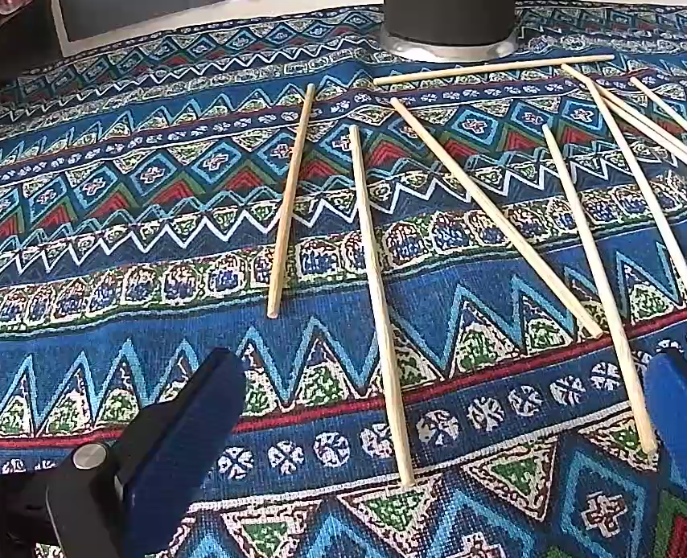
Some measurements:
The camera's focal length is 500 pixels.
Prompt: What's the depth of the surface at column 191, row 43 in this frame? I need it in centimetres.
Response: 41.3 centimetres.

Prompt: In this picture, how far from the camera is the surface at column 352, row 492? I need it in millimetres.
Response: 132 millimetres.

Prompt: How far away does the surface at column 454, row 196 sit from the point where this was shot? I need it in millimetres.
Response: 219 millimetres.

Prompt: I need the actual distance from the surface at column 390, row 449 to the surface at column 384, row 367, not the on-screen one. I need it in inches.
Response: 1.1 inches.

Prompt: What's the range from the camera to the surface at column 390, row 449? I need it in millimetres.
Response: 140 millimetres.

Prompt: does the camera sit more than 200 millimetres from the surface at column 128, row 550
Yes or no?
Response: No.

